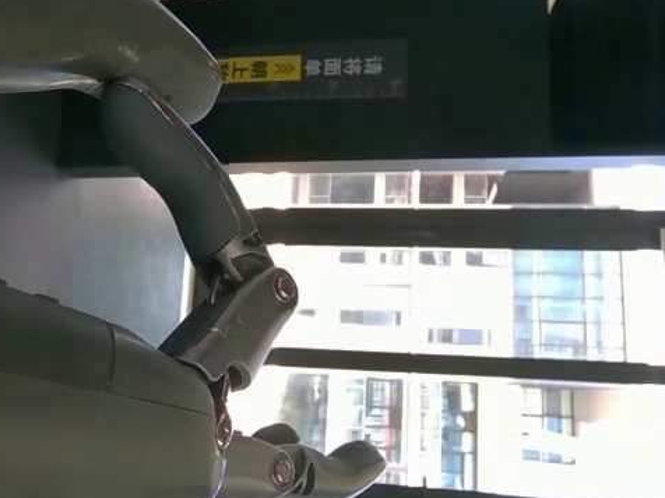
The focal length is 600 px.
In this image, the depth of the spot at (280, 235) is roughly 7.7 ft.
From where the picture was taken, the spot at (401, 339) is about 7.3 ft away.
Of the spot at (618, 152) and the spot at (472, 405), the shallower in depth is the spot at (618, 152).
